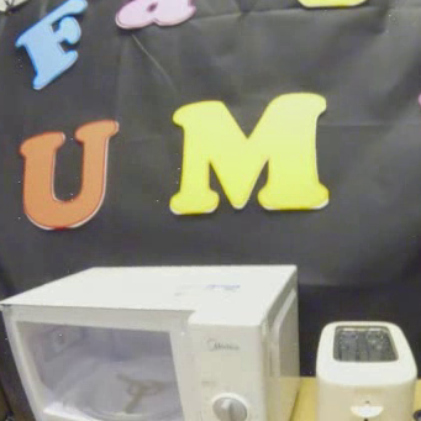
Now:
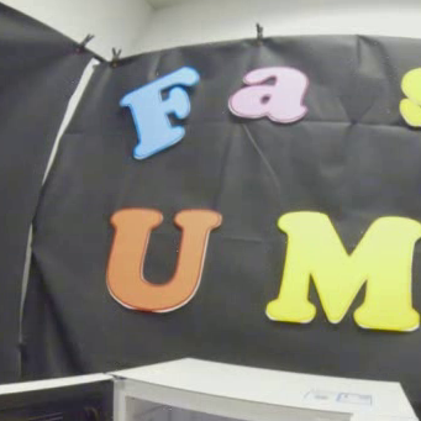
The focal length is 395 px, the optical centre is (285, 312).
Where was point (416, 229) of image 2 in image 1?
[318, 103]
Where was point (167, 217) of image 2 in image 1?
[68, 136]
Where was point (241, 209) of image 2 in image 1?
[136, 112]
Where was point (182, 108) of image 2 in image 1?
[73, 34]
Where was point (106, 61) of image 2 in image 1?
[1, 11]
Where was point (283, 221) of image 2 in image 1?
[178, 116]
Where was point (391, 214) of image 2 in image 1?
[290, 91]
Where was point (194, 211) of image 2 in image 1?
[92, 124]
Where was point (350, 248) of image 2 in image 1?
[248, 131]
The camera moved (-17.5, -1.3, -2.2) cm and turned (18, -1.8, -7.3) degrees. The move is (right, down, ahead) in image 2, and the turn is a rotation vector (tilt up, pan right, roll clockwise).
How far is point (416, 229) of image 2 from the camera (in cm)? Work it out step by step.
In image 1: (318, 103)
Lens distortion: too large to triangulate
Depth by eye ≈ 91.0 cm
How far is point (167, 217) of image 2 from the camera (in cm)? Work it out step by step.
In image 1: (68, 136)
Lens distortion: too large to triangulate
Depth by eye ≈ 101.3 cm
